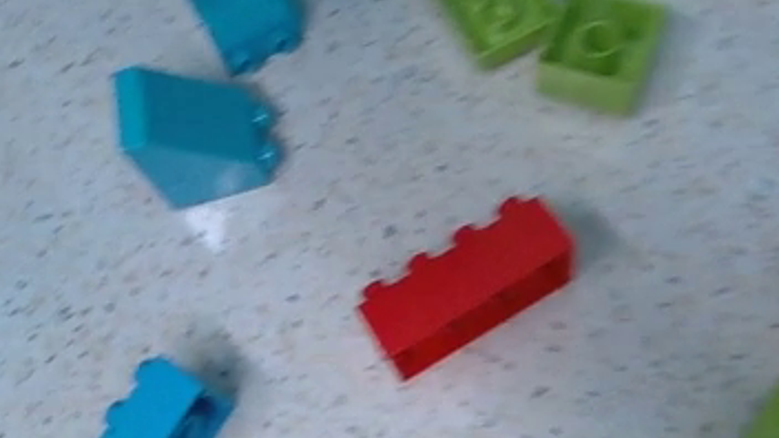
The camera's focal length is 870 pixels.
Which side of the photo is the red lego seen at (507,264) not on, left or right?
left

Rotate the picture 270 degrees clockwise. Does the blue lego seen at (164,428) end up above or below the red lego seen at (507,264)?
below

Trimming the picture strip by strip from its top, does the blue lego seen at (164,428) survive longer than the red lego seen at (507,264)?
yes

